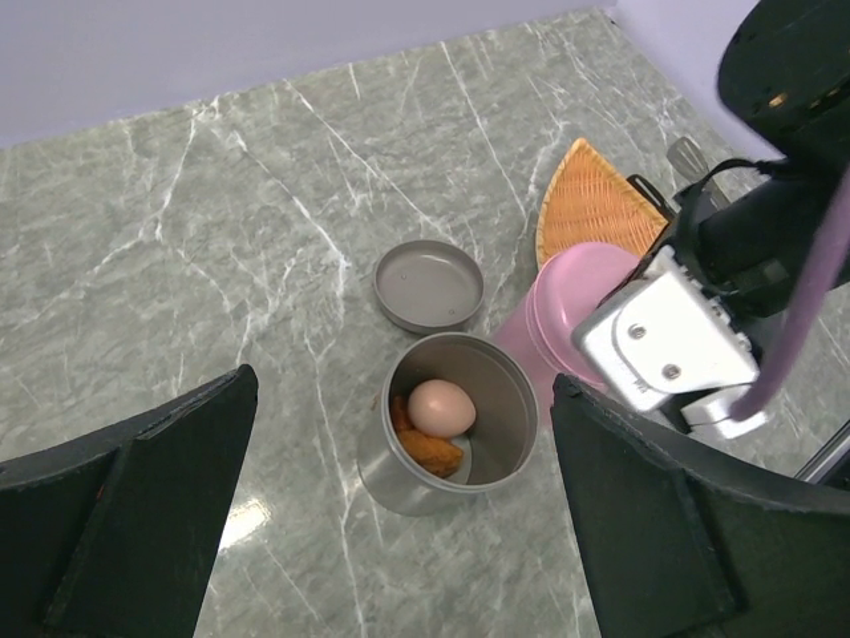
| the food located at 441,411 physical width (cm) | 5.5 |
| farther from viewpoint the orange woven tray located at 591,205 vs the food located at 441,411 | orange woven tray |
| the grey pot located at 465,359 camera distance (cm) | 39.6 |
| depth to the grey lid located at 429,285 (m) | 0.545 |
